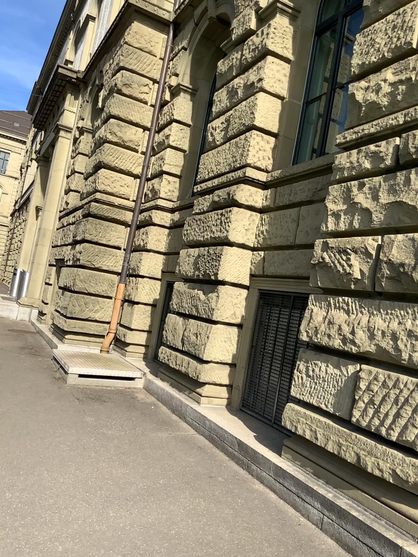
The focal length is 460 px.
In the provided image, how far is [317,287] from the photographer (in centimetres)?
419

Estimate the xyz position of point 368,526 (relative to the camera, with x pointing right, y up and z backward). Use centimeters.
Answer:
(107, -170, -311)

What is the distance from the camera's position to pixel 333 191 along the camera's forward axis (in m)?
4.20

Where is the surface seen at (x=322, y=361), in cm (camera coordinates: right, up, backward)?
(97, -76, -396)

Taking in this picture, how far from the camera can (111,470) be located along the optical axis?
3.79m

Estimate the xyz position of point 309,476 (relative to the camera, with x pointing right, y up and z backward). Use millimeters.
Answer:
(818, -1655, -3758)

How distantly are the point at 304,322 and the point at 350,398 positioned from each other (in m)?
0.86

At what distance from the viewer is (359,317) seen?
3.65m

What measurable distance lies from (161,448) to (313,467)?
149 cm

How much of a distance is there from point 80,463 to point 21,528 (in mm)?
1023

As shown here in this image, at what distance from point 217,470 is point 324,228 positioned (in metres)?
2.40

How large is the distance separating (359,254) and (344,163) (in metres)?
0.93

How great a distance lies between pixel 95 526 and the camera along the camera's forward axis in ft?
9.57

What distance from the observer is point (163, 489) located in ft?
11.9

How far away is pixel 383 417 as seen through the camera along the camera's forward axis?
127 inches

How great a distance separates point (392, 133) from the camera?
3.77 metres

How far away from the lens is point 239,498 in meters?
3.71
